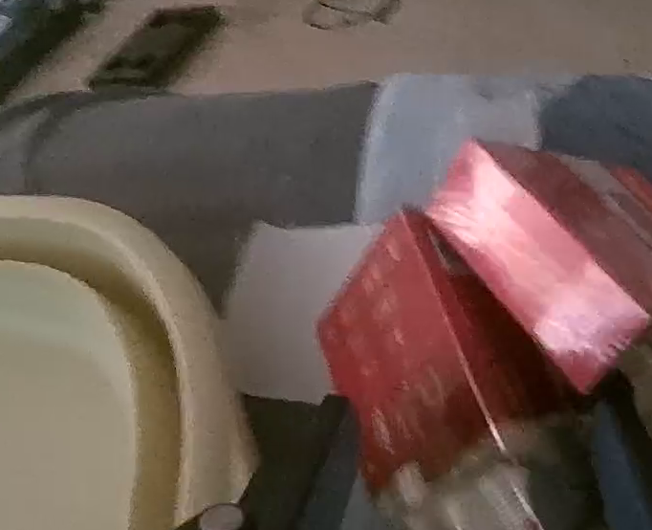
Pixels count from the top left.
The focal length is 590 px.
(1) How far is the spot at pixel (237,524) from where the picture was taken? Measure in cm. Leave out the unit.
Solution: 8.1
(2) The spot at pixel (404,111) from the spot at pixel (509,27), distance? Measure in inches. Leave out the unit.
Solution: 38.6
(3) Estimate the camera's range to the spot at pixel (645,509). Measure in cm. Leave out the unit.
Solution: 7.2
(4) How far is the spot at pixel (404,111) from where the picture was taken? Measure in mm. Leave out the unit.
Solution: 220
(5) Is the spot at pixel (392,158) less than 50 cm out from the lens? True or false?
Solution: True
